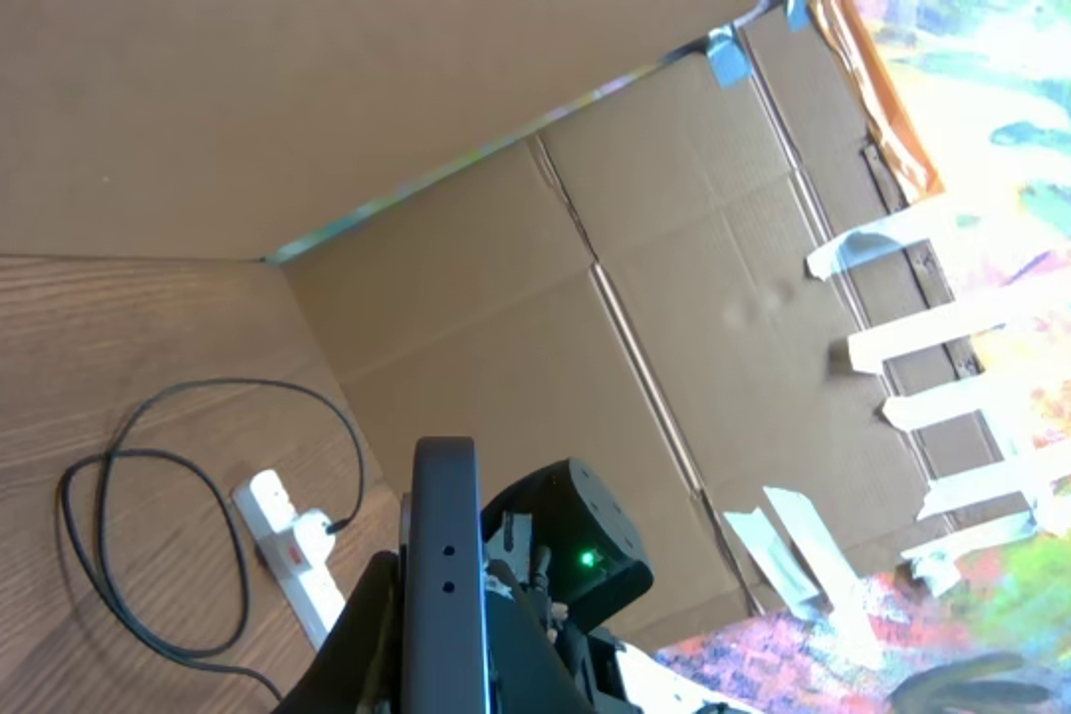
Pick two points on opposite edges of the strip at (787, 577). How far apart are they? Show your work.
Actual size: about 19.4 cm
Opposite edges: (743, 514), (816, 617)
Size in pixels = sqrt((816 - 743)^2 + (617 - 514)^2) = 126 px
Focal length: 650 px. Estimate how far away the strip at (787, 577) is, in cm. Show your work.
Depth = focal length * actual size / size in pixels = 650 * 19.4 / 126 = 100.1 cm
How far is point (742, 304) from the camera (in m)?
0.920
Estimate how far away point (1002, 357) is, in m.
0.876
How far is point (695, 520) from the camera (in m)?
0.967
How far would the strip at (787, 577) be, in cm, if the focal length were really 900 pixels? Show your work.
Depth = focal length * actual size / size in pixels = 900 * 19.4 / 126 = 138.6 cm
